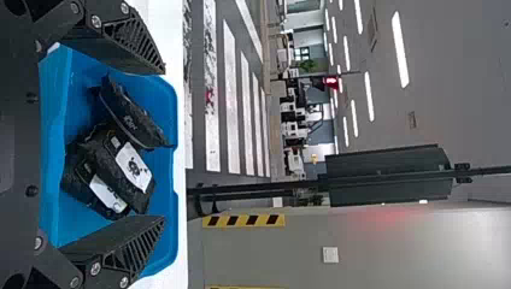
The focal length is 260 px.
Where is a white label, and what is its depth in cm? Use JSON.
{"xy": [135, 170], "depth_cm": 38.3}
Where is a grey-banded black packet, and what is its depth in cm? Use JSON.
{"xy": [134, 121], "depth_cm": 37.1}
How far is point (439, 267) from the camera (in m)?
2.05
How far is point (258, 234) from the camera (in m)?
2.39
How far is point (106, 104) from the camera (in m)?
0.37
